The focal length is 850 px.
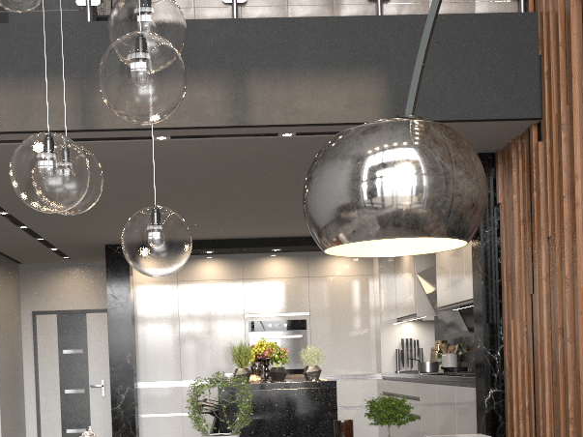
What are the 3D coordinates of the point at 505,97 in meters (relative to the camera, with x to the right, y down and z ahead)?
(1.21, -0.67, 5.12)

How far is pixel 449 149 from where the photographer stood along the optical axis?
1424mm

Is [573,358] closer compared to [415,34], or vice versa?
[573,358]

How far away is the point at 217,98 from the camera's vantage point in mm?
4977

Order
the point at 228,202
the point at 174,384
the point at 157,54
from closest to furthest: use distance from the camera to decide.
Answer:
the point at 157,54 → the point at 228,202 → the point at 174,384

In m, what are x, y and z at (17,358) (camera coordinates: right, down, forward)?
(-3.30, 1.65, 9.96)

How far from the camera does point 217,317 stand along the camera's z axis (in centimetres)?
946

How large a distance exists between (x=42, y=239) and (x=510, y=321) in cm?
509

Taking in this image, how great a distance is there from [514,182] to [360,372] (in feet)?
14.6

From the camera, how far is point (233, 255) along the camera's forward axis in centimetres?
959

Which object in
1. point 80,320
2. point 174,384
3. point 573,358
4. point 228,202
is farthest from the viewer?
point 80,320

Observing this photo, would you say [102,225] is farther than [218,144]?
Yes

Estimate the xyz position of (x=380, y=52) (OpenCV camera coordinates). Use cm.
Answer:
(50, -91, 510)

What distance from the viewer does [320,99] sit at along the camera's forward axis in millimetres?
5029

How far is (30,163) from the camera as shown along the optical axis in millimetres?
2492

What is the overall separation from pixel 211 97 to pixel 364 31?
95 centimetres

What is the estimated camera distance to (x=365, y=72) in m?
5.08

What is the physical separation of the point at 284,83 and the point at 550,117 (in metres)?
1.49

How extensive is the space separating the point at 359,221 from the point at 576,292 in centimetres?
340

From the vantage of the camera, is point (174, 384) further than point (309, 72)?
Yes

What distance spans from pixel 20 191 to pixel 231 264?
278 inches

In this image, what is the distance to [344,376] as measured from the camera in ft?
31.1

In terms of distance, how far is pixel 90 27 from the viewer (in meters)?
4.98
